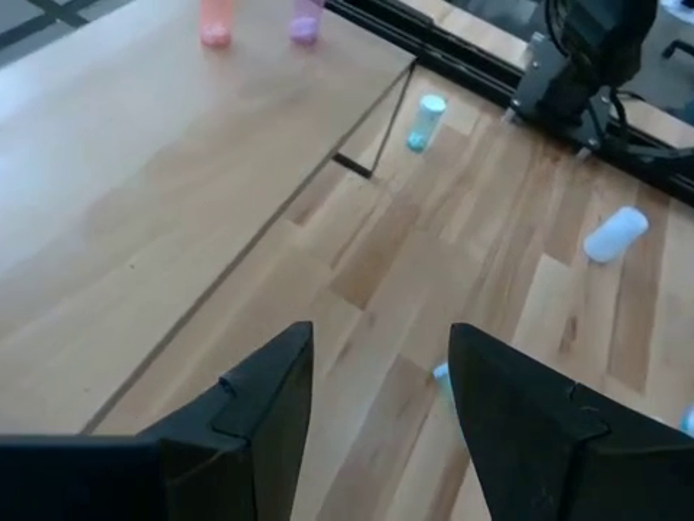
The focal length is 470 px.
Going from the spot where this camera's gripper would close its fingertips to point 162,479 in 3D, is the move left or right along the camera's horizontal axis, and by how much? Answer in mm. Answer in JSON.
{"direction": "left", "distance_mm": 24}

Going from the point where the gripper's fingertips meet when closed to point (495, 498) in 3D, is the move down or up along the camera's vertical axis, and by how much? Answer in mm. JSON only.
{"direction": "down", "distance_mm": 22}

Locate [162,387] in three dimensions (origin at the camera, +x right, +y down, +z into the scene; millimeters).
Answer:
(-139, 95, 351)

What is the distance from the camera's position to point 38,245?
0.765ft

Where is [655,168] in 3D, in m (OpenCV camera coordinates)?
(0.392, -0.117, 0.590)

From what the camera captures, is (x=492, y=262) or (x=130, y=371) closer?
(x=130, y=371)

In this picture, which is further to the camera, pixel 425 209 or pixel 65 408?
pixel 425 209

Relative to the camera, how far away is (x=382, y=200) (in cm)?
49.6

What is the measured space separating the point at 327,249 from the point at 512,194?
24.0 centimetres

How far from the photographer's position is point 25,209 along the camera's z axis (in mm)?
242

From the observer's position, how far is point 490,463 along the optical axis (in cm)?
8.3

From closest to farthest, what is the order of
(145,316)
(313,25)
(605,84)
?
(145,316) → (313,25) → (605,84)

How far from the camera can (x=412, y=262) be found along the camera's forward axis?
1.514 ft

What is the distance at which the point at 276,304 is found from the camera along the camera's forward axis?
40.7cm

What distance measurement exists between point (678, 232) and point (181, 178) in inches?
23.00

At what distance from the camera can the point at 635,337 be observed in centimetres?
47.0

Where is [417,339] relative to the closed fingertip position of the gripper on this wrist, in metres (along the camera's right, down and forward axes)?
(0.052, 0.050, 0.308)

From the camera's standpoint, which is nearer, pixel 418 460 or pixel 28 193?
pixel 28 193

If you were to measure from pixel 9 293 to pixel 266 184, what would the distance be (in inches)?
5.61

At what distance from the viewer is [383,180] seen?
0.512m

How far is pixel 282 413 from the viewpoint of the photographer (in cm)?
7.3

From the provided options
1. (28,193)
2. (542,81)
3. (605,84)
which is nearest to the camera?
(28,193)

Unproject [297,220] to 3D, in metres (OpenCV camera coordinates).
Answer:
(-0.049, -0.039, 0.459)

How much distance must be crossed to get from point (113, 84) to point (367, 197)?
0.864ft

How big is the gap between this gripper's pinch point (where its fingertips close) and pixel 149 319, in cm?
15.7

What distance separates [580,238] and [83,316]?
1.637ft

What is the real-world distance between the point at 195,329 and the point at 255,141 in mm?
167
